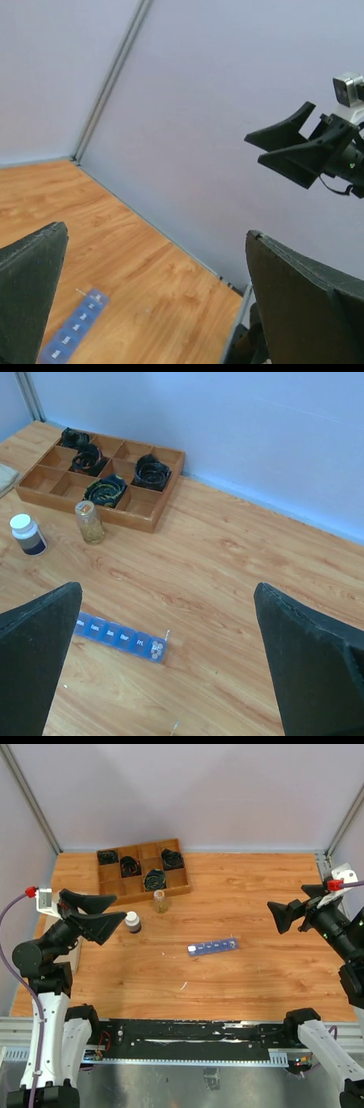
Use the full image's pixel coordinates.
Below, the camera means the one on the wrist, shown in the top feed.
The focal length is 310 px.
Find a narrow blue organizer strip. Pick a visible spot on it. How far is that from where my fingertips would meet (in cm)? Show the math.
Where the fingertips would meet: pixel (154, 230), depth: about 14.9 cm
Narrow blue organizer strip: pixel (76, 330), depth: about 50.5 cm
Forward = object depth - fingertip depth = 50.5 - 14.9 = 35.6 cm
Right of the fingertips: about -13.0 cm
Down from the fingertips: about 20.9 cm
Total distance = sqrt(forward^2 + right^2 + down^2) = sqrt(35.6^2 + (-13.0)^2 + 20.9^2) = 43.3 cm
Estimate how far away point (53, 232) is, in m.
0.13
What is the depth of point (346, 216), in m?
0.80
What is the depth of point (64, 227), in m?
0.15
